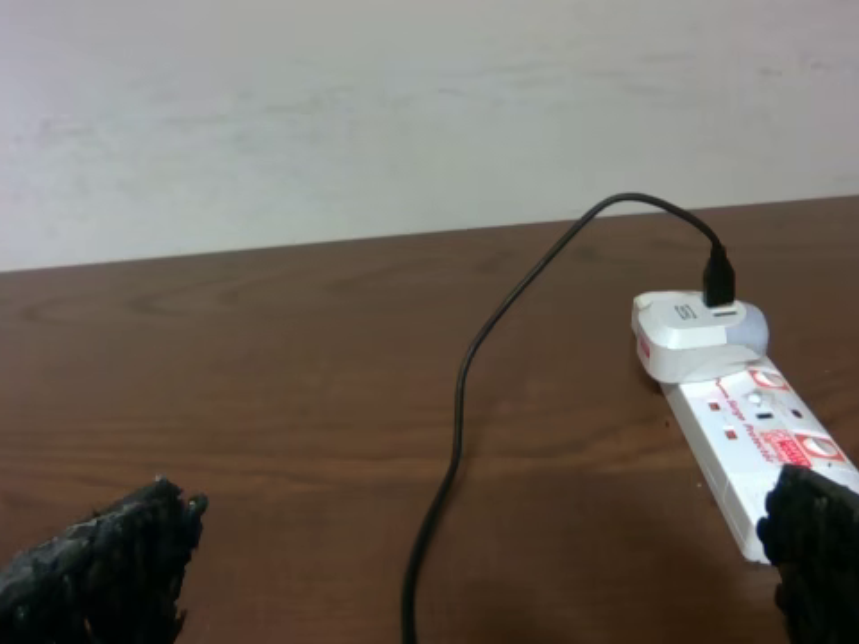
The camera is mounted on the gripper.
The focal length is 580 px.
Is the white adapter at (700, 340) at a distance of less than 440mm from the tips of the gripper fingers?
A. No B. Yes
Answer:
B
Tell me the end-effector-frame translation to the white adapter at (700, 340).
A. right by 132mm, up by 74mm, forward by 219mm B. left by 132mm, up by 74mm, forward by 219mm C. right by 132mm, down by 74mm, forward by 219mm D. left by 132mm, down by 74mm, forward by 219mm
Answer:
C
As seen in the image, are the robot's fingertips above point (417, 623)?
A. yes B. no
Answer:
A
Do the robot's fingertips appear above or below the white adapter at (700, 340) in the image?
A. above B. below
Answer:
B
